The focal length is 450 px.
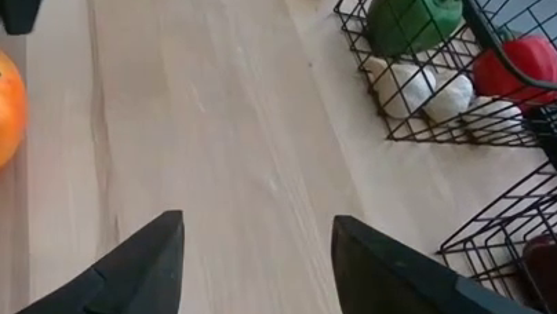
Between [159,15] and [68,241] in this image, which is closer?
[68,241]

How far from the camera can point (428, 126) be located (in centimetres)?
45.0

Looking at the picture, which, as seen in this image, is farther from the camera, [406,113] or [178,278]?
[406,113]

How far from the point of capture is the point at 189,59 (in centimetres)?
33.5

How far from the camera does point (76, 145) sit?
0.254 m

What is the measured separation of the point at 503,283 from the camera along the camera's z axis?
38.7cm

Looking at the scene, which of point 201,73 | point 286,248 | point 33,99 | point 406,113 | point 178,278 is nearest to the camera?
point 178,278

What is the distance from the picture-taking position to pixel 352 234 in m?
0.095

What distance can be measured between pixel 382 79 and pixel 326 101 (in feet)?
0.209

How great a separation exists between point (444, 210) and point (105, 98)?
0.953 feet

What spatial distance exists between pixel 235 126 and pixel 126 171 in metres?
0.093

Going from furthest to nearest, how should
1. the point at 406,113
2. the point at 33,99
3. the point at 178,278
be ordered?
1. the point at 406,113
2. the point at 33,99
3. the point at 178,278

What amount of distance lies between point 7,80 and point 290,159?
20.0cm

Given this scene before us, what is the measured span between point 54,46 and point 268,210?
0.589ft

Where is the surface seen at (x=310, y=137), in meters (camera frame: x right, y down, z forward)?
(0.024, -0.016, 0.360)

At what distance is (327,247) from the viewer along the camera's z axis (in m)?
0.313

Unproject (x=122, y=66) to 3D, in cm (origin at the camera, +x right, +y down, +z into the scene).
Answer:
(-10.9, -6.3, 29.9)

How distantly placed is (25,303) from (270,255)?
14.5cm

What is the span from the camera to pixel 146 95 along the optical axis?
0.298 metres

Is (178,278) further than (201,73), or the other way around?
(201,73)

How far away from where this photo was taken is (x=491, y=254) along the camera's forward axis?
1.311ft

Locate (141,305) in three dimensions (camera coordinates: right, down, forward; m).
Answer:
(-0.021, 0.022, 0.065)

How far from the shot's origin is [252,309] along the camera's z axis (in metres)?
0.262
